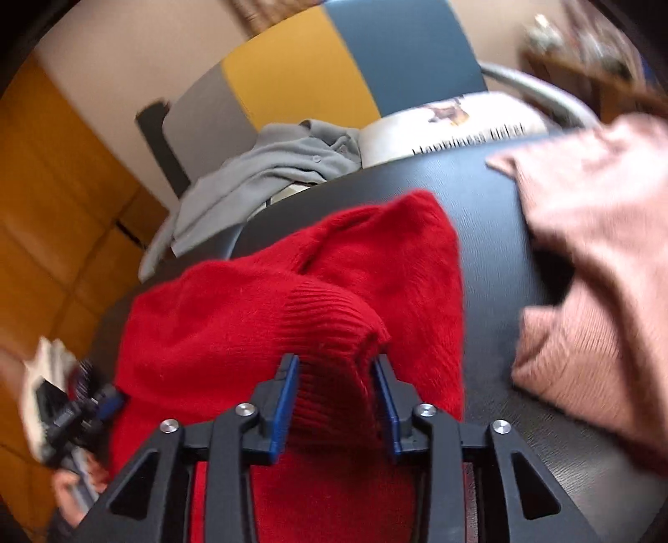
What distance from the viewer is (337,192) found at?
287 mm

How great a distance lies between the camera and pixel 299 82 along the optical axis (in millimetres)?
582

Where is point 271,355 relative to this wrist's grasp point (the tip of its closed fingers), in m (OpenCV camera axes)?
(-0.033, -0.004, -0.001)

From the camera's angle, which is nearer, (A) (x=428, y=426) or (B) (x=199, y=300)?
(A) (x=428, y=426)

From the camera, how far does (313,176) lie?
0.580 metres

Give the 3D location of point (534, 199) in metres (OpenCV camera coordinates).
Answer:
(0.153, -0.072, 0.142)

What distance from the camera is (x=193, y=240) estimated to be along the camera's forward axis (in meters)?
0.650

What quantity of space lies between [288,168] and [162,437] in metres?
0.631

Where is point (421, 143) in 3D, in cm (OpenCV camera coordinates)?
(18.2, -30.9, 44.3)

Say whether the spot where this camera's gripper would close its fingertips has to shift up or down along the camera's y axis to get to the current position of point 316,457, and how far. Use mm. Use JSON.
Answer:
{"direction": "down", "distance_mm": 58}

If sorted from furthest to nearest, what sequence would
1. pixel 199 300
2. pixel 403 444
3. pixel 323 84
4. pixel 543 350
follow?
pixel 323 84 > pixel 199 300 > pixel 543 350 > pixel 403 444

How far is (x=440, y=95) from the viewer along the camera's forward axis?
55.2 cm

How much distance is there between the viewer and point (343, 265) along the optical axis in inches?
6.73

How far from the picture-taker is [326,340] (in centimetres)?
11.4

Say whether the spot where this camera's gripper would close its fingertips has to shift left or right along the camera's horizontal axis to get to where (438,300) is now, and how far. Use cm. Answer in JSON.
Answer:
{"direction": "right", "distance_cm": 5.2}

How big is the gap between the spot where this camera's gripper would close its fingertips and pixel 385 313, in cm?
3.7

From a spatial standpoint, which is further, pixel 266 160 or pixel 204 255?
pixel 266 160

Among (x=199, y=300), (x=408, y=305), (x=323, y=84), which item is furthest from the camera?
(x=323, y=84)

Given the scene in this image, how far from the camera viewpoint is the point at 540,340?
0.298 feet

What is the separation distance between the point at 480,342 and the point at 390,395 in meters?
0.078

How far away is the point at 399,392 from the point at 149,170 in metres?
1.609

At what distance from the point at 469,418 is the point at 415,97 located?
814 millimetres

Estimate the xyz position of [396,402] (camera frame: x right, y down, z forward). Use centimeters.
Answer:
(2.2, 3.7, 8.1)

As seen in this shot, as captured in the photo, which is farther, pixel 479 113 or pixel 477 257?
pixel 479 113

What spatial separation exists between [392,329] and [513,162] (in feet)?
0.708

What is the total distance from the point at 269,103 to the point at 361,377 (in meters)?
0.857

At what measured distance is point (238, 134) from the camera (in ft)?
2.378
